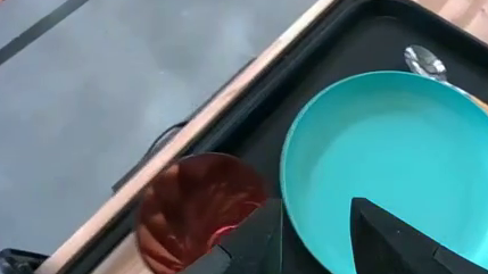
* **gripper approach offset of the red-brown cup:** 13.2 cm
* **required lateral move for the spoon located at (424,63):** Right
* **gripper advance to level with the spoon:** 37.3 cm
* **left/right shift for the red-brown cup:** Left 6.5 cm
